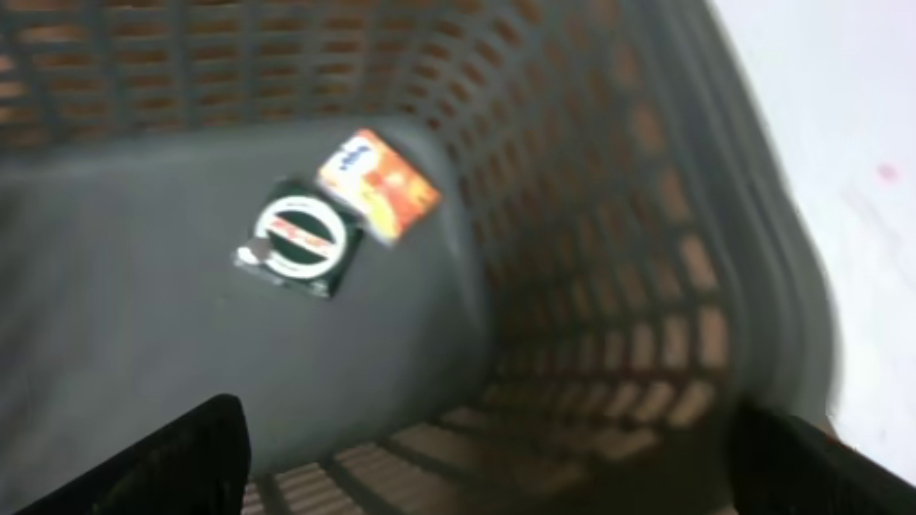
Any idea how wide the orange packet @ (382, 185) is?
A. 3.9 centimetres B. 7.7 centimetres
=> B
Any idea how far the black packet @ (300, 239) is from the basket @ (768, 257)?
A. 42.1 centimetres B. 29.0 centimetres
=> B
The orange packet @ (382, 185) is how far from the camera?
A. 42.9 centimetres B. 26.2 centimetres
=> A
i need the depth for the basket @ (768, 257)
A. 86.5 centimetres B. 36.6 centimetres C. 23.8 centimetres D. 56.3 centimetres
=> C
